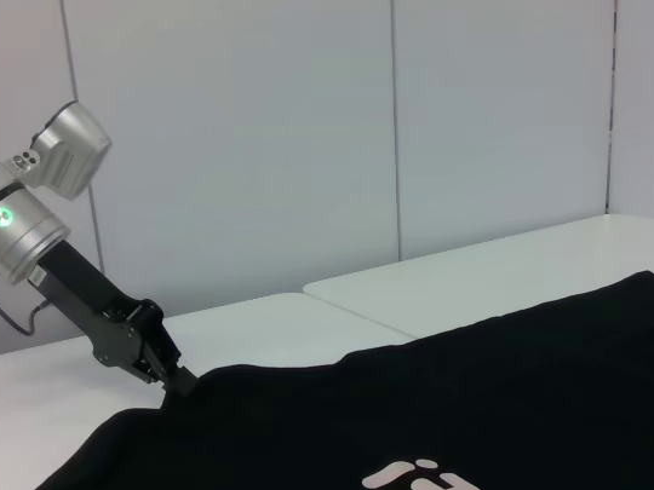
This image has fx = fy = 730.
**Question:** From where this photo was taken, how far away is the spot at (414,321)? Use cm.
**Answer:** 73.3 centimeters.

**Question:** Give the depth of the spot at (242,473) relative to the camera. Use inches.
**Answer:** 18.1 inches.

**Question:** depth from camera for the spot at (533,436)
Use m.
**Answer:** 0.490 meters.

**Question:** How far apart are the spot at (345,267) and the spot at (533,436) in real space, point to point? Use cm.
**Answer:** 48.5 centimeters.

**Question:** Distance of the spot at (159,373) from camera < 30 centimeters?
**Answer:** Nope.

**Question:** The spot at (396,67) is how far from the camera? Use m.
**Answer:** 0.930 meters.

